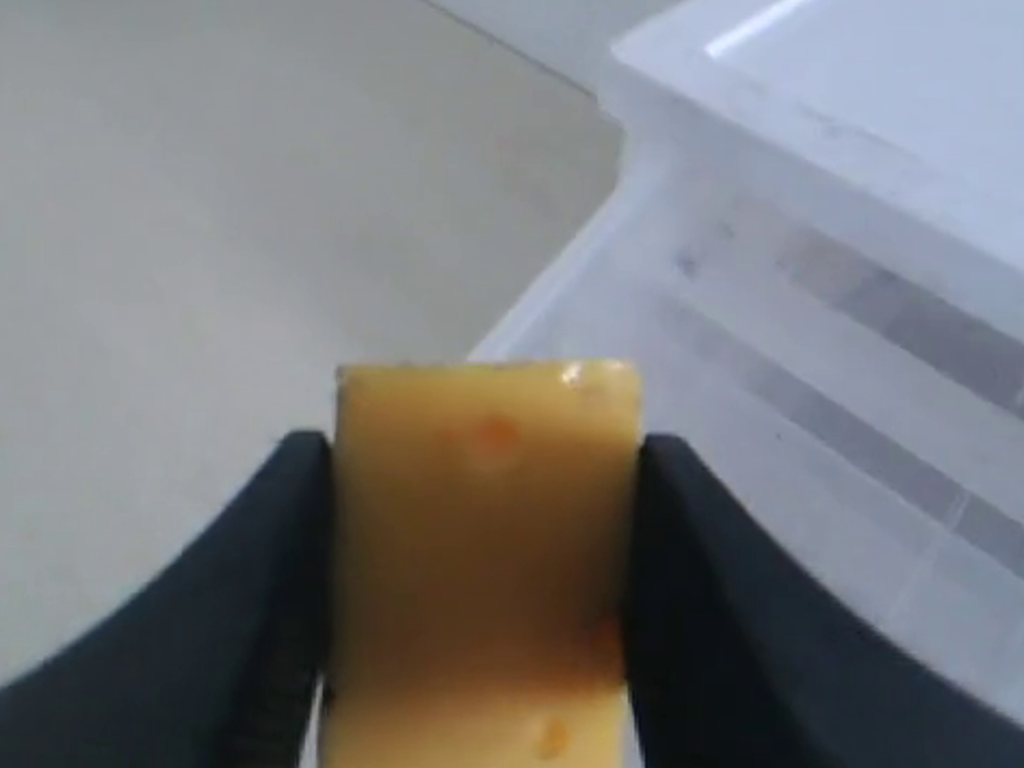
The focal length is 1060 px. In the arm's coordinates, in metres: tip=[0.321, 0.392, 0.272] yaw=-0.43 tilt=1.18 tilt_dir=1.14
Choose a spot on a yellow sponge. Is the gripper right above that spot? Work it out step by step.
Yellow sponge: pixel (481, 596)
Spot straight below the gripper: (486, 511)
Error right in the picture ≈ 0.000 m
Error up in the picture ≈ -0.012 m
Picture right, in the arm's axes = (cos(yaw), sin(yaw)) = (cos(-0.43), sin(-0.43)) = (0.909, -0.417)
Picture up, in the arm's axes = (-sin(yaw), cos(yaw)) = (0.417, 0.909)
Move = error right × picture right + error up × picture up = 0.000 × (0.909, -0.417) + (-0.012) × (0.417, 0.909) = (-0.005, -0.011) m
Goal = tip + move = (0.321, 0.392) + (-0.005, -0.011) = (0.316, 0.381) m
Length of the move = √((-0.005)² + (-0.011)²) = 0.012 m
Lined up (within 0.02 m)? 0.012 < 0.02, so yes
